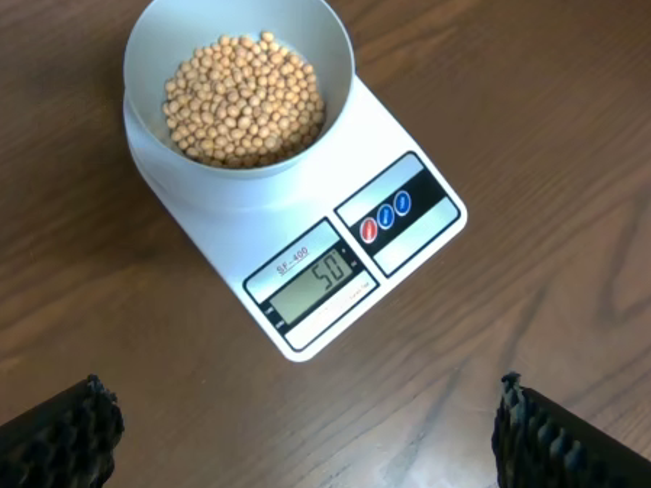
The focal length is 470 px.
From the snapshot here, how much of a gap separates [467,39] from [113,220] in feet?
0.943

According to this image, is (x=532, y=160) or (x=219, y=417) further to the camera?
(x=532, y=160)

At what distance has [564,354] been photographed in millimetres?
315

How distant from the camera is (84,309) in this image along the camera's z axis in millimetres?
291

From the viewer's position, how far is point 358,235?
299 millimetres

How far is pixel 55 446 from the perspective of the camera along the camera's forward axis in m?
0.076

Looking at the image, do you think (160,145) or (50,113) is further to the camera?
(50,113)

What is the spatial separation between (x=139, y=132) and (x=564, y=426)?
10.30 inches

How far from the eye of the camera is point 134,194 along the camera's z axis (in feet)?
1.014

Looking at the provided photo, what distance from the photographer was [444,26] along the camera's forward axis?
0.358 meters

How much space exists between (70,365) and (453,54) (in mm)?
340

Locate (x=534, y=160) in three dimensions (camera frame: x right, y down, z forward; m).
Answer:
(0.150, -0.060, 0.343)

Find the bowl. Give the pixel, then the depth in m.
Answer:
(152, 51), 0.254 m

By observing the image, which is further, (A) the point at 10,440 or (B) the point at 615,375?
(B) the point at 615,375

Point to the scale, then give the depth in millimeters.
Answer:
(402, 138), 313 millimeters

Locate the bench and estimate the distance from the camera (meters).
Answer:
[598,158], 0.348 meters

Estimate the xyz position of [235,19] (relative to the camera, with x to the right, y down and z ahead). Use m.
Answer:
(-0.054, -0.136, 0.283)

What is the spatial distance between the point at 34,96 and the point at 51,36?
0.047 m

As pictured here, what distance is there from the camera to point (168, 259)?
11.92 inches

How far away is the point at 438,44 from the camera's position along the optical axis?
1.164 feet
